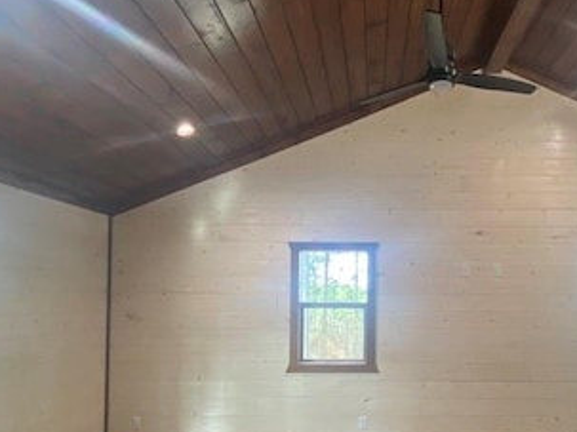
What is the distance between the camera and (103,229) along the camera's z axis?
612cm

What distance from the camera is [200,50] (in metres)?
3.56

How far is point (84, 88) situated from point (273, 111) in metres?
1.86

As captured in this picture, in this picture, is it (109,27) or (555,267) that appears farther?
(555,267)

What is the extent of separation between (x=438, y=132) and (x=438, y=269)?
141cm

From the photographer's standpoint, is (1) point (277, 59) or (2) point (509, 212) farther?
(2) point (509, 212)

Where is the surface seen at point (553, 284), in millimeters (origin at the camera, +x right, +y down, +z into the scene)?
(2669, 681, 5379)

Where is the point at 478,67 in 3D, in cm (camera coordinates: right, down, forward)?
(180, -138, 536)

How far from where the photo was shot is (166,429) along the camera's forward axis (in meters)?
5.81

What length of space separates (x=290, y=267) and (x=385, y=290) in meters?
1.00

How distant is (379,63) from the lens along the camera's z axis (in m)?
4.76

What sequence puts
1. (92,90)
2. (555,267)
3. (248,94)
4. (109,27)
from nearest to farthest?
(109,27)
(92,90)
(248,94)
(555,267)

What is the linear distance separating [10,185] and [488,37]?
3.92 metres

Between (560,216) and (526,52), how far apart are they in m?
1.61

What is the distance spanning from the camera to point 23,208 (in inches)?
191

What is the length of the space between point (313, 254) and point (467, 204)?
5.47 feet

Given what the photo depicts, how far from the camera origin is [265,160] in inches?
239

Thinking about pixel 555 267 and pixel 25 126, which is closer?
pixel 25 126

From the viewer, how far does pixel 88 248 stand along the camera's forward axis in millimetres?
5821

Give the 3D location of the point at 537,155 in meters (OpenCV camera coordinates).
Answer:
(2.54, -0.62, 5.61)

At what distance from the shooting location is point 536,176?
559 cm

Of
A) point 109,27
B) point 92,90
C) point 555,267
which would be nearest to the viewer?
point 109,27

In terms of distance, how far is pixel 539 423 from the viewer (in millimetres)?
5197
